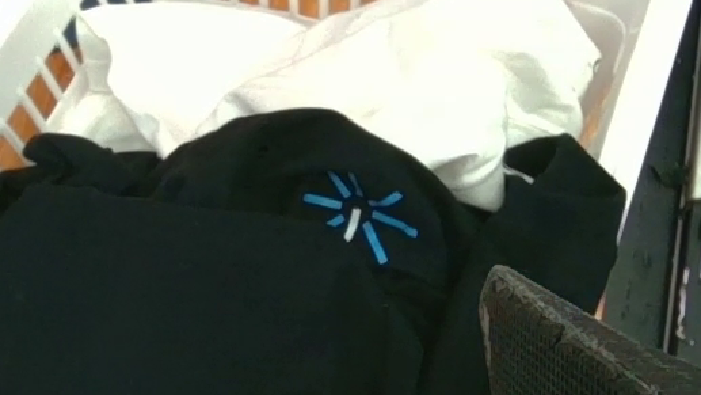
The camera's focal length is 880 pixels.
How far does the camera sit from the black garment @ column 205, row 356? Roughly is fine.

Approximately 33 centimetres.

How far from the camera would you say the surface at column 205, row 250 is? Roughly is fine.

Approximately 33 centimetres.

Please identify which of the surface at column 407, row 288 and the surface at column 266, row 22 is nearest the camera.

The surface at column 407, row 288.

Depth of the surface at column 175, row 159 minus depth of the surface at column 679, row 371? Roughly is fine.

Approximately 26 centimetres.

Can you tell how much farther the camera is from the surface at column 218, row 60 than from the surface at column 322, row 54? Roughly is fine.

Approximately 8 centimetres.

